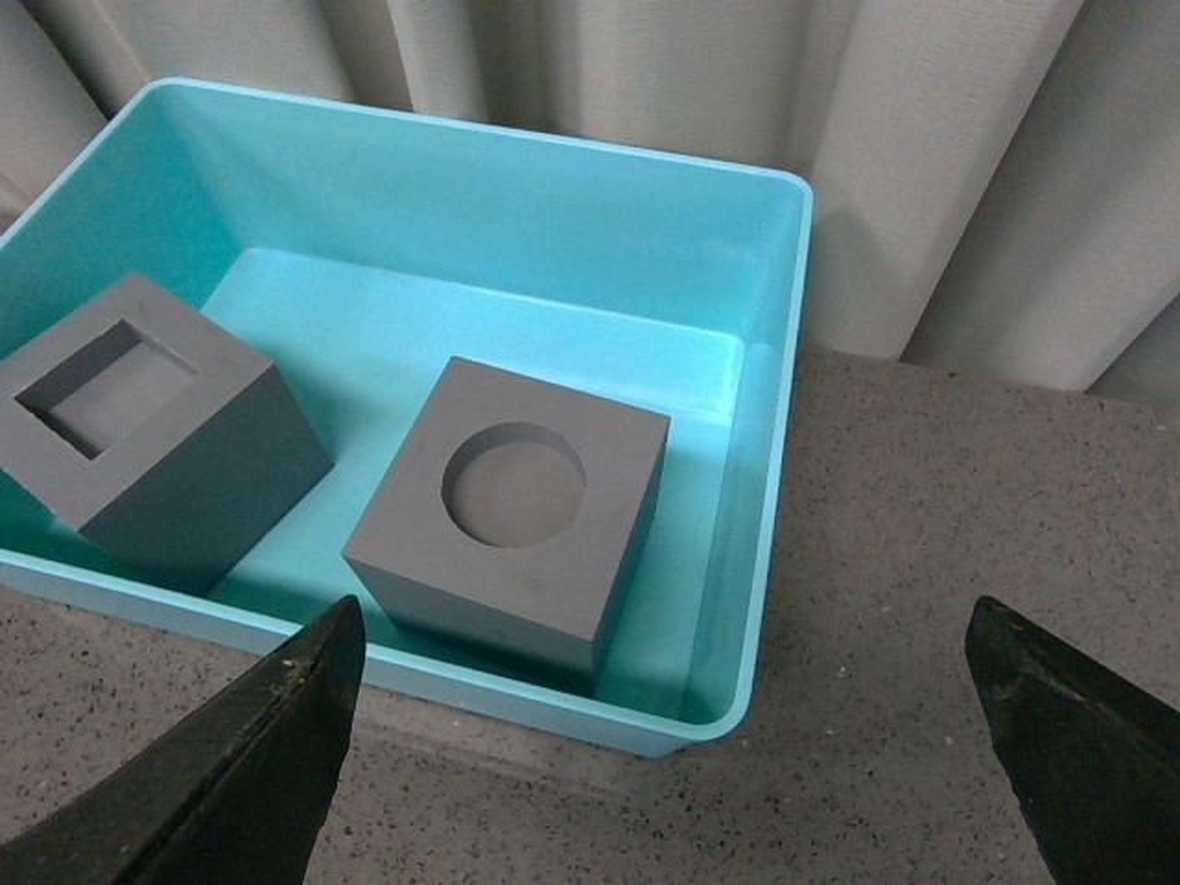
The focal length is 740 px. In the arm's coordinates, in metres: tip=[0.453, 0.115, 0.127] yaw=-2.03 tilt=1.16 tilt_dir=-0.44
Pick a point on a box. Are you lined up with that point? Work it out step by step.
Box: pixel (150, 424)
Going straight down, the gripper lands at: (625, 849)
Gap right in the image ≈ -0.176 m
Gap up in the image ≈ 0.125 m
Image right, in the arm's axes = (cos(yaw), sin(yaw)) = (cos(-2.03), sin(-2.03)) = (-0.443, -0.896)
Image up, in the arm's axes = (-sin(yaw), cos(yaw)) = (0.896, -0.443)
Move = gap right * image right + gap up * image up = -0.176 * (-0.443, -0.896) + 0.125 * (0.896, -0.443) = (0.190, 0.102) m
Target = tip + move = (0.453, 0.115) + (0.190, 0.102) = (0.643, 0.217) m
Length of the move = sqrt(0.190^2 + 0.102^2) = 0.216 m
Lined up (within 0.02 m)? 0.216 >= 0.02, so no
